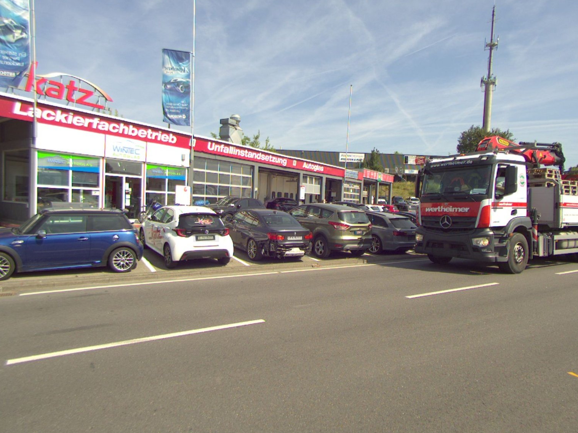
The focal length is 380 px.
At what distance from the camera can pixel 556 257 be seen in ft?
43.7

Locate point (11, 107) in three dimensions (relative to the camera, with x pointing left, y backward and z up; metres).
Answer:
(9.89, -12.96, 3.72)

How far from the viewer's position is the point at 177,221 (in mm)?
9498

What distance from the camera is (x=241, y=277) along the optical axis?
8556mm

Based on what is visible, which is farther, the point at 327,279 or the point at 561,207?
the point at 561,207

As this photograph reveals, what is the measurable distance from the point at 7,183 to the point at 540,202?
23396 millimetres

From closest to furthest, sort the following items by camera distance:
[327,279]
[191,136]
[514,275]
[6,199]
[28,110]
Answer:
[327,279]
[514,275]
[28,110]
[6,199]
[191,136]

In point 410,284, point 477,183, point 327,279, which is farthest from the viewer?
point 477,183

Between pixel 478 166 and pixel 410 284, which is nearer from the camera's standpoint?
pixel 410 284

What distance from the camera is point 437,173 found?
11777 millimetres

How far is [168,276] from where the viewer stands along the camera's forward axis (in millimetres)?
8400

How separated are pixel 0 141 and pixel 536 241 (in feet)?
64.7

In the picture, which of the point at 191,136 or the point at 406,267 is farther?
the point at 191,136

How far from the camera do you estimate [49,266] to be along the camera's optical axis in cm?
814

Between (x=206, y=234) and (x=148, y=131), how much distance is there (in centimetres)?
1020

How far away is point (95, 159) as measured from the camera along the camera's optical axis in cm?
1578

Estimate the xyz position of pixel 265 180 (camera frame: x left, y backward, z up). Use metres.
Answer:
(2.29, -35.66, 3.33)

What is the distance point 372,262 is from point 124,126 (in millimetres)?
12429

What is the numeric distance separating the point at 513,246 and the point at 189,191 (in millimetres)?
15252

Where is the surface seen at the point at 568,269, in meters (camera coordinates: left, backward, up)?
(-7.52, -10.40, -1.39)

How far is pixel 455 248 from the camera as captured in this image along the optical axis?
1100cm

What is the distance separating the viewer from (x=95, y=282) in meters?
7.58

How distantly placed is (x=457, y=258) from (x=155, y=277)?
30.8 feet
